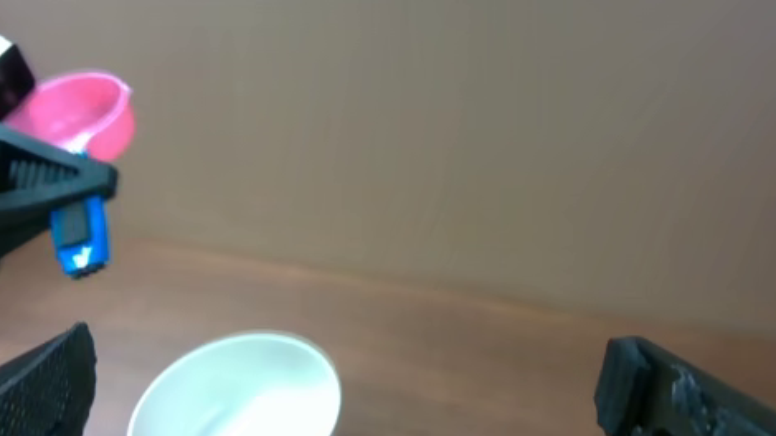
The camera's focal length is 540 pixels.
### Before grasping the pink scoop at pixel 76,114, does the gripper need to go left? Answer yes or no.
yes

### how far in front of the tool tip is the pink scoop at pixel 76,114, along the approach
(Unit: inches) Reply in plain English.
10.3 in or so.

